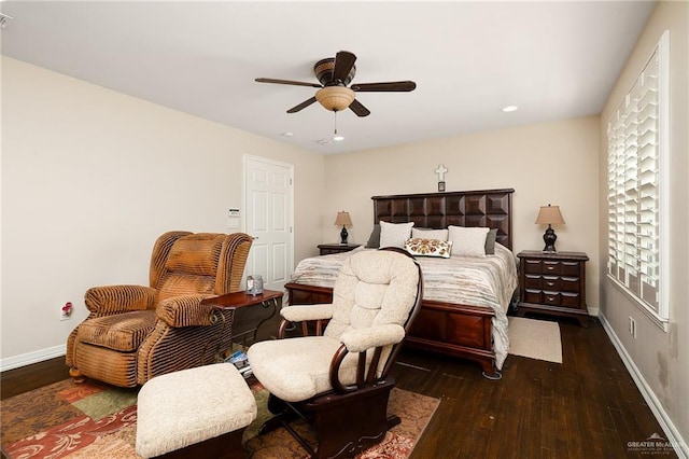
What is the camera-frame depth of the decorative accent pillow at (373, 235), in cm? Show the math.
Edge pixels: (378, 224), (371, 248)
Actual size across the line of sight ≈ 38.2 cm
Apparent size = sqrt((378 - 371)^2 + (248 - 224)^2) = 25 px
Focal length ≈ 320 px
Depth = focal length * actual size / apparent size = 320 * 38.2 / 25 = 489.0 cm
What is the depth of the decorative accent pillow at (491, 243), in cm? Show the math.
Edge pixels: (492, 228), (488, 255)
Actual size across the line of sight ≈ 34.0 cm
Apparent size = sqrt((492 - 488)^2 + (255 - 228)^2) = 27 px
Depth = focal length * actual size / apparent size = 320 * 34.0 / 27 = 403.0 cm
